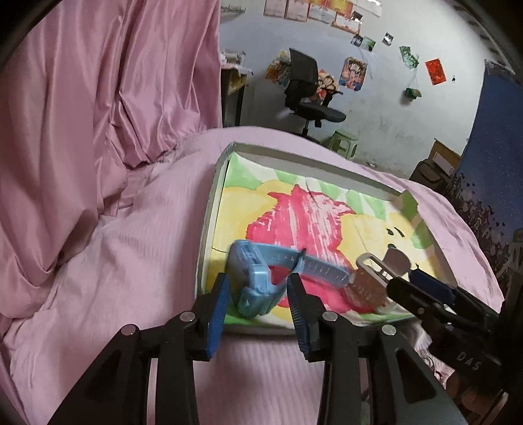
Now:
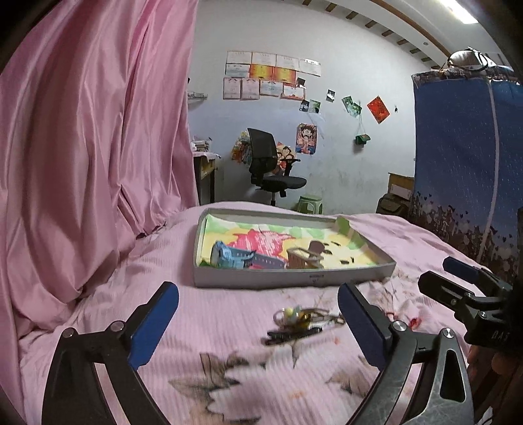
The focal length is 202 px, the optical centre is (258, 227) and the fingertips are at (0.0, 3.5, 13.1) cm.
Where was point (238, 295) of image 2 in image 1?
[276, 365]
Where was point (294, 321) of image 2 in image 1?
out of view
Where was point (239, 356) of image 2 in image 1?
out of view
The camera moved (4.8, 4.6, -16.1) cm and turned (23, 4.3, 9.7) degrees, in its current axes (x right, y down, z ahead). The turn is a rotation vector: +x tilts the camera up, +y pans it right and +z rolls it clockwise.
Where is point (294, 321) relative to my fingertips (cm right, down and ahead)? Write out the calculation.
Match in image 1: out of view, so can't triangulate
Depth: about 17.9 cm
Right of the camera: about 3.5 cm
Down from the camera: about 9.1 cm
Offset = (right, down, depth) - fingertips = (3.5, 9.1, 17.9) - (0.0, 3.5, 13.1) = (3.5, 5.6, 4.8) cm
Would closing now pinch that exact spot? no
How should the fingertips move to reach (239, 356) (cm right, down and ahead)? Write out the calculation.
Match in image 1: out of view, so can't triangulate
Depth: about 13.3 cm
Right of the camera: about -1.5 cm
Down from the camera: about 10.0 cm
Offset = (right, down, depth) - fingertips = (-1.5, 10.0, 13.3) - (0.0, 3.5, 13.1) = (-1.5, 6.5, 0.2) cm
Would closing now pinch that exact spot? no
